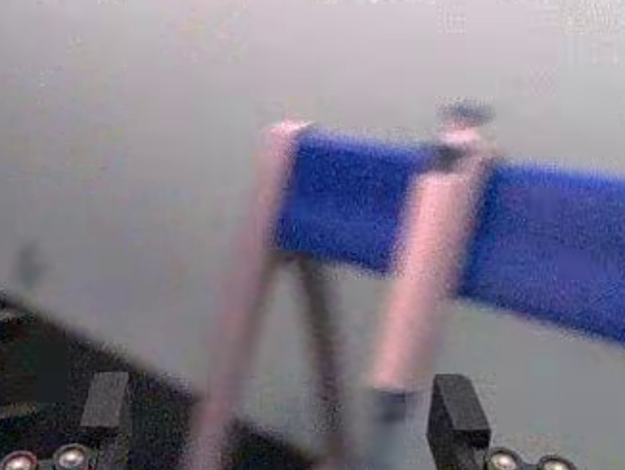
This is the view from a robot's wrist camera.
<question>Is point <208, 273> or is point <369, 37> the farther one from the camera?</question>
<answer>point <208, 273></answer>
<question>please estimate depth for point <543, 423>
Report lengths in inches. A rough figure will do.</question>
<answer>19 inches</answer>
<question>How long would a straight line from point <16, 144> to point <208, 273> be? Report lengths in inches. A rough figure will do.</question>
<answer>13 inches</answer>
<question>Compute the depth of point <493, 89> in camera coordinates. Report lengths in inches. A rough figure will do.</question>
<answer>19 inches</answer>
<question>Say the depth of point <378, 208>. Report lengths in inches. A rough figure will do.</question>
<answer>16 inches</answer>
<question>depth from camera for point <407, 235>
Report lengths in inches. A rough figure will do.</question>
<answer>14 inches</answer>
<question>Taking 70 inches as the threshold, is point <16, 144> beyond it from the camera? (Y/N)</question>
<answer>N</answer>
